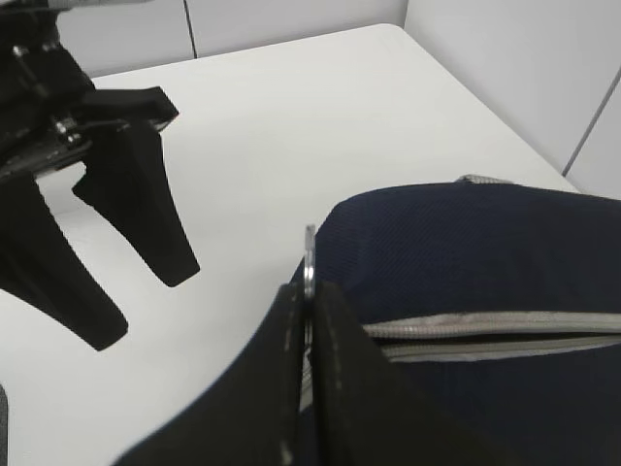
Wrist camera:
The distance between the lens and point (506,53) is 61.2 centimeters.
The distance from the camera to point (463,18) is 67.9 centimeters.
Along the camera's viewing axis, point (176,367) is 39.2 centimeters out.
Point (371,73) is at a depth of 71.2 centimeters.
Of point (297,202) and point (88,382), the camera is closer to point (88,382).
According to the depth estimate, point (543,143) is 58.7 centimeters from the camera.
